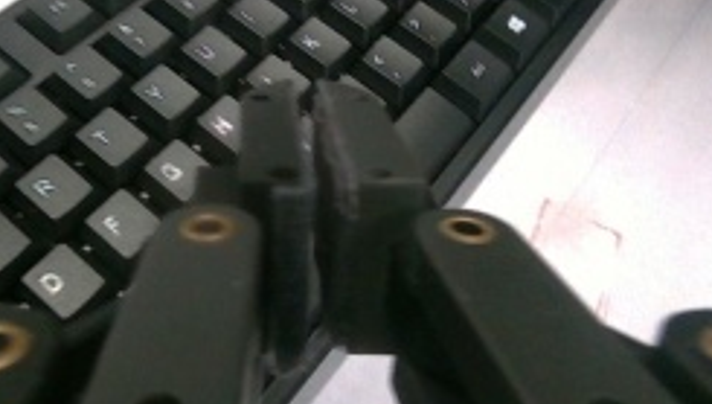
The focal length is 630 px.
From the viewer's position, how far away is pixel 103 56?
0.538 ft

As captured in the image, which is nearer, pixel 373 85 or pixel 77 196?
pixel 77 196

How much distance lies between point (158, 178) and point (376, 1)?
86 millimetres

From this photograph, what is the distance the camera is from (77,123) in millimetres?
151

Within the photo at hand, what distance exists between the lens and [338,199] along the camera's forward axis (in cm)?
8.5

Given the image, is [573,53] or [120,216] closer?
[120,216]

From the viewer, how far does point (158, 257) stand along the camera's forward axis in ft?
0.226

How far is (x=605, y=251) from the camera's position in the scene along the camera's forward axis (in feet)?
0.628

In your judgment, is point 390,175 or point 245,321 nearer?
point 245,321

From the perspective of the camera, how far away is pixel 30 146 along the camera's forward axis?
0.142 metres

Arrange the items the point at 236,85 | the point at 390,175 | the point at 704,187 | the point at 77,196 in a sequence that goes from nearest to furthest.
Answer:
the point at 390,175 < the point at 77,196 < the point at 236,85 < the point at 704,187

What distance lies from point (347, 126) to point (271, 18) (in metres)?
0.095

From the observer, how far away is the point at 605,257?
19.0 centimetres

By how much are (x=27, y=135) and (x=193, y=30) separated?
0.055 m

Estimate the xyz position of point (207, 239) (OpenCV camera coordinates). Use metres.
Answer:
(-0.018, 0.004, 0.073)

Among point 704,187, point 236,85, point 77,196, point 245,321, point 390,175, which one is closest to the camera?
point 245,321

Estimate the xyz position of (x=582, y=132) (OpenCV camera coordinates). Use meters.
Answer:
(0.070, -0.022, 0.211)

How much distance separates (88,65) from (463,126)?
0.102 m

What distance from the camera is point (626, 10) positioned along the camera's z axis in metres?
0.243

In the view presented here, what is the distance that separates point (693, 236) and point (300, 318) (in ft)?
0.509

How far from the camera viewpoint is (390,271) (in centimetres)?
8.4

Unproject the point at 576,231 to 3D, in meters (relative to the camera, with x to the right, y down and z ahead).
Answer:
(0.062, 0.008, 0.192)

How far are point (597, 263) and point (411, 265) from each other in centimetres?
12.6
